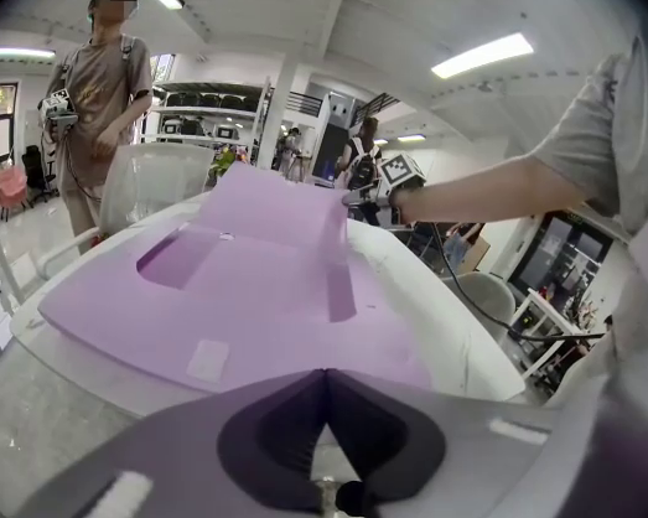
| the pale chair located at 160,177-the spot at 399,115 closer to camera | the pale chair located at 160,177 |
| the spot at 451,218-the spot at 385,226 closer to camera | the spot at 451,218 |
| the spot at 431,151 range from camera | 4153 millimeters |
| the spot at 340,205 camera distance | 498 millimeters |
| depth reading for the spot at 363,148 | 1828 millimeters |
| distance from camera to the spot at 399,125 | 4378 millimeters |
